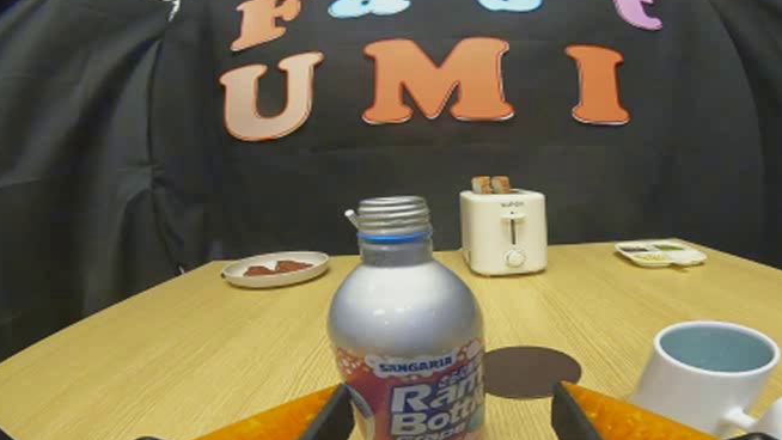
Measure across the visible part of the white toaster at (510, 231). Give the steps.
Actual size ≈ 13.6 cm
Opposite edges: (462, 233), (547, 231)
Size in the image = √((547 − 462)² + (233 − 231)²) = 85 px
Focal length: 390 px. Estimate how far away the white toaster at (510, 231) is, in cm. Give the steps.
Distance = focal length × actual size / size in the image = 390 × 13.6 / 85 = 62.4 cm
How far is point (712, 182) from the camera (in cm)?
82.5
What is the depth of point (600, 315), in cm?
39.6
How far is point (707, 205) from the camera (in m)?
0.839
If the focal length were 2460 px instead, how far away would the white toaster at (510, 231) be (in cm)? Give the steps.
Distance = focal length × actual size / size in the image = 2460 × 13.6 / 85 = 393.6 cm
